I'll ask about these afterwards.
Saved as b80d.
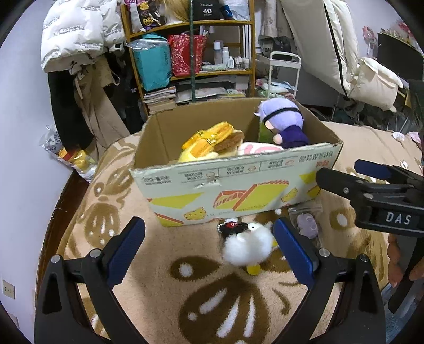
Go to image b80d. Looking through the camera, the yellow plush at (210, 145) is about 15.2 centimetres away.
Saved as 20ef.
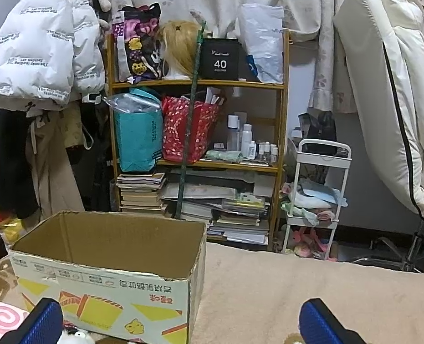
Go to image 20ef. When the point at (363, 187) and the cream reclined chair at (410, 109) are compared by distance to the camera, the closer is the cream reclined chair at (410, 109).
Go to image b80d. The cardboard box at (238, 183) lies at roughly 16.4 centimetres from the camera.
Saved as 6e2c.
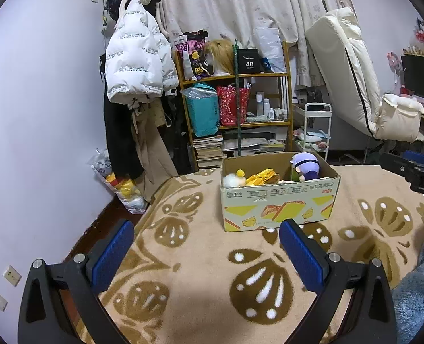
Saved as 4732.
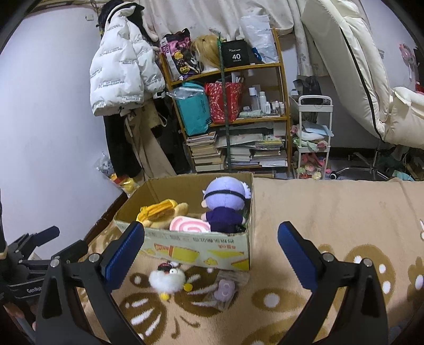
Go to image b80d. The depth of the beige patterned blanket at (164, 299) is 15.1 centimetres.
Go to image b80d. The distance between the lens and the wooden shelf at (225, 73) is 81.8 centimetres.
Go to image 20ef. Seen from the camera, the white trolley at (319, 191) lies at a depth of 104.8 centimetres.
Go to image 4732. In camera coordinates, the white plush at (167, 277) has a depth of 22.6 centimetres.
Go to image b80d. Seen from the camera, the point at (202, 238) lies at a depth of 20.5 centimetres.
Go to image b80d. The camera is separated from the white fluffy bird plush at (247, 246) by 15.4 centimetres.
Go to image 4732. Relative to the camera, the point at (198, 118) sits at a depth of 94.4 centimetres.
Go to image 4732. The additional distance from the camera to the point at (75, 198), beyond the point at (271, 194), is 44.8 centimetres.
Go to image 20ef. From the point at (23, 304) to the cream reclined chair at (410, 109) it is 97.5 centimetres.
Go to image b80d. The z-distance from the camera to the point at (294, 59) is 63.9 centimetres.
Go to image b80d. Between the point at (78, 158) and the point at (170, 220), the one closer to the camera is the point at (170, 220).
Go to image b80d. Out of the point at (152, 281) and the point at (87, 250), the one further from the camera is the point at (87, 250).
